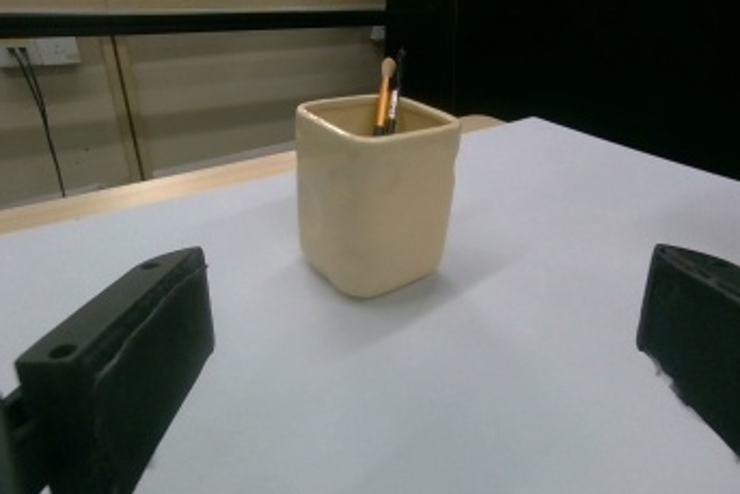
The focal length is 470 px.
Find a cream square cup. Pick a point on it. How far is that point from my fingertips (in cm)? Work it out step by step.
Where the fingertips would meet: pixel (421, 262), depth ≈ 11.2 cm
Cream square cup: pixel (376, 180), depth ≈ 25.3 cm
Forward = object depth − fingertip depth = 25.3 − 11.2 = 14.1 cm
Right of the fingertips ≈ -1.1 cm
Down from the fingertips ≈ -3.6 cm
Total distance = √(forward² + right² + down²) = √(14.1² + (-1.1)² + (-3.6)²) = 14.6 cm
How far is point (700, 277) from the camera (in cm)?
7.9
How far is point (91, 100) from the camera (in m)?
1.248
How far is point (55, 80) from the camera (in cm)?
117.1
